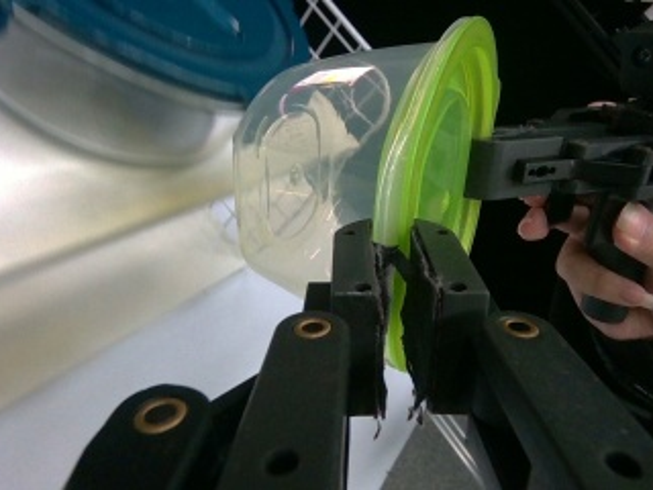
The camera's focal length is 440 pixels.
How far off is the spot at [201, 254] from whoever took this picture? 17.2 inches
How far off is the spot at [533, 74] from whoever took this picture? 39.2 inches
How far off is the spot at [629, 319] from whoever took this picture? 9.5 inches
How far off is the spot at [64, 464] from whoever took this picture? 11.8 inches
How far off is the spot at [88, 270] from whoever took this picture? 14.3 inches
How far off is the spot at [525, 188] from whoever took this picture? 7.0 inches
